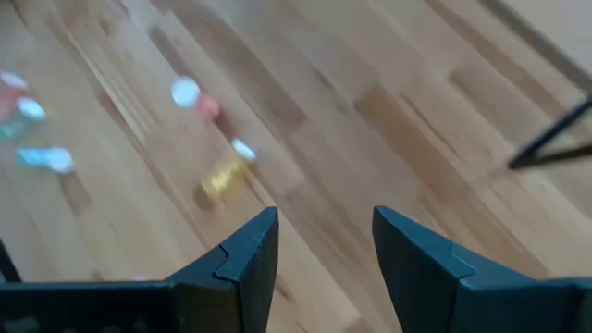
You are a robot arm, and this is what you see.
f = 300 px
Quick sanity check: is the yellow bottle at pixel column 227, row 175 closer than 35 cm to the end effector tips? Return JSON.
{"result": true}
